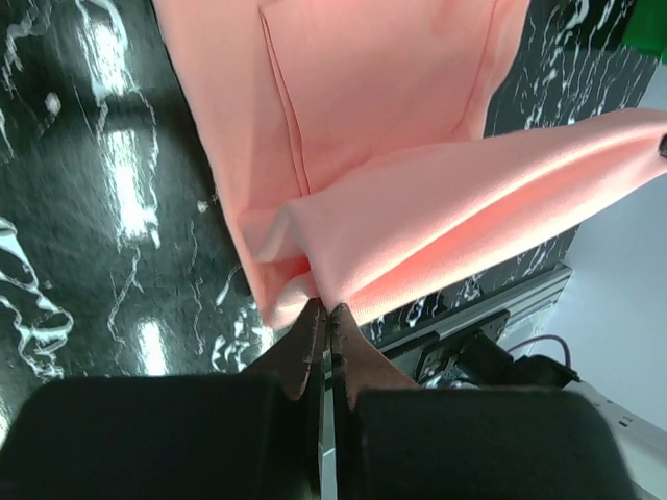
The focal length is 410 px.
Find the distance between the surface at (219,269) and the camera. 280 mm
If you measured straight from the surface at (90,72) to the surface at (219,269) with a ruler, what would you get? 138 mm
Which is further into the scene, the surface at (169,36) or the surface at (265,181)? the surface at (265,181)
